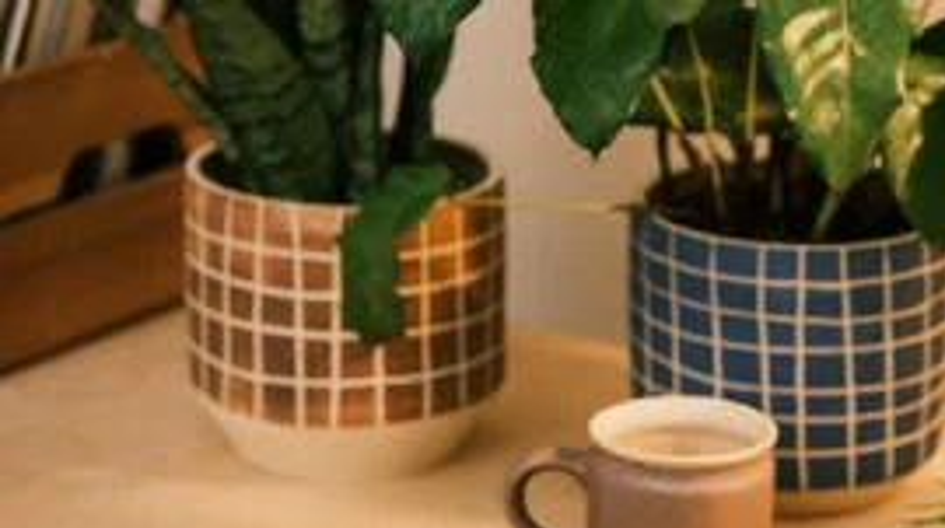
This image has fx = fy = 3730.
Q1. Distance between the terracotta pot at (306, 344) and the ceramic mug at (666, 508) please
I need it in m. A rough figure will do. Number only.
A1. 0.2

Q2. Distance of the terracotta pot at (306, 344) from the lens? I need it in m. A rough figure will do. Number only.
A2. 1.7

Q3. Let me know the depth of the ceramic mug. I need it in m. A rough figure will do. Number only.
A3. 1.6

